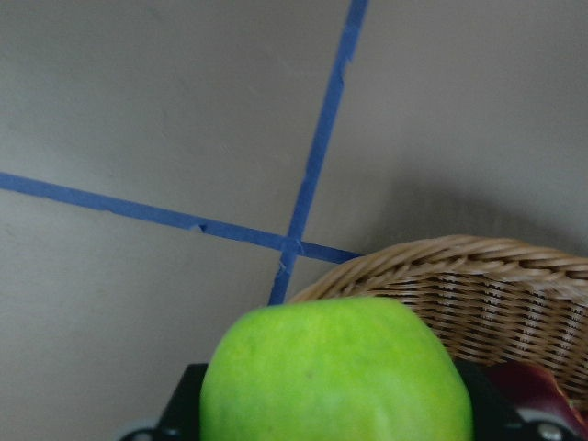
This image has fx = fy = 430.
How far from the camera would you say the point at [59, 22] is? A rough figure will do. Around 9 in
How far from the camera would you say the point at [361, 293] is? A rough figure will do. Around 8 in
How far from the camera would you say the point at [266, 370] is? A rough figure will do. Around 6 in
